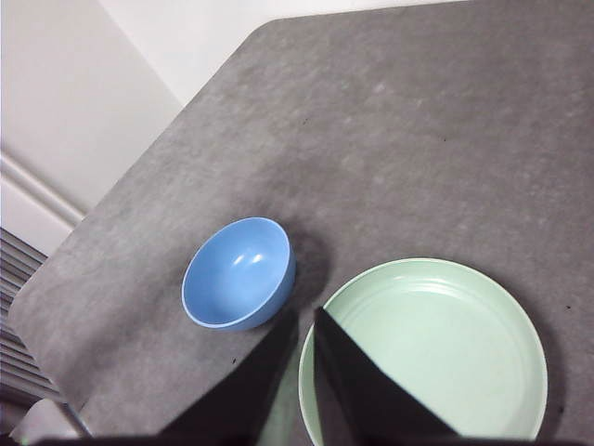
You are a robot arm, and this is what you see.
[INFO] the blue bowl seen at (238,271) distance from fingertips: 40 centimeters
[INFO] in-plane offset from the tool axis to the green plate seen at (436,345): right: 11 centimeters, down: 16 centimeters
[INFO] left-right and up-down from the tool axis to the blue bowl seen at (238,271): left: 8 centimeters, down: 17 centimeters
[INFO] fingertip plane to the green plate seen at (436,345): 20 centimeters
